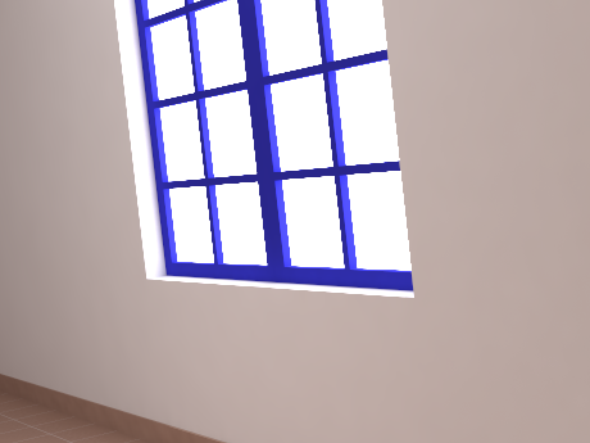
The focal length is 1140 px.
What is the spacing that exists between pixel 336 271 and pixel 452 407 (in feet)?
2.34

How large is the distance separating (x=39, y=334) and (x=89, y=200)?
1073 millimetres

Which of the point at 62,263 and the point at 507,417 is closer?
the point at 507,417

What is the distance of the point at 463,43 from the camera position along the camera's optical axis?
301cm

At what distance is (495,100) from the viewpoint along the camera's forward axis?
2.94m

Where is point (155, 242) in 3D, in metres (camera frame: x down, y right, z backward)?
(0.09, -0.58, -4.75)

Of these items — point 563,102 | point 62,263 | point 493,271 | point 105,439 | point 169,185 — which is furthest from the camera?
point 62,263

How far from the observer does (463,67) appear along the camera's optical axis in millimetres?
3019

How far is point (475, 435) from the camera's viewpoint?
125 inches

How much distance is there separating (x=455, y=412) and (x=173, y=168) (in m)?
2.00

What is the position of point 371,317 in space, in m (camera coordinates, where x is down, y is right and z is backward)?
(0.29, 0.23, -3.49)

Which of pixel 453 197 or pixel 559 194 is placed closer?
pixel 559 194

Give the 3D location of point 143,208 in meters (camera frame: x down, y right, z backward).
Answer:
(-0.05, -0.64, -4.72)

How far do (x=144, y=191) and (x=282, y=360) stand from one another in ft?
3.79

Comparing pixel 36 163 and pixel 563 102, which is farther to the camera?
pixel 36 163

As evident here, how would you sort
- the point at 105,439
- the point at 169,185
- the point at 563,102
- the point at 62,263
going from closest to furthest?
the point at 563,102 < the point at 169,185 < the point at 105,439 < the point at 62,263

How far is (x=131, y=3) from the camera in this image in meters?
4.70

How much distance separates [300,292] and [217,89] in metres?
0.92

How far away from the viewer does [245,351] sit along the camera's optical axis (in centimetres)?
413

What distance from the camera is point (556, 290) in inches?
112

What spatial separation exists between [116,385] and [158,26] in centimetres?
162

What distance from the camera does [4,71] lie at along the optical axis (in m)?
5.80

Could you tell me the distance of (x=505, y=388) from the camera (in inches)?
120
